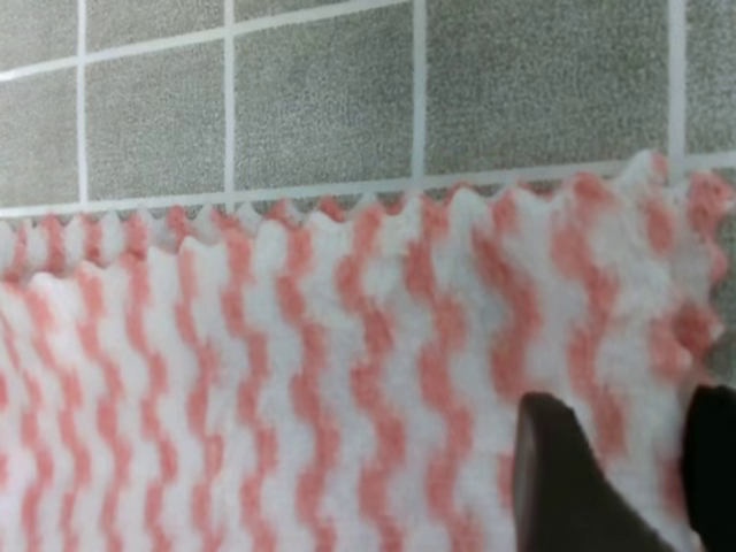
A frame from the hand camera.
Of point (220, 81) and point (557, 239), the more distant from the viewpoint is point (220, 81).
The depth gap between point (589, 170) and the farther point (117, 312) is 0.050 m.
The camera is separated from point (645, 251) by 0.124 m.
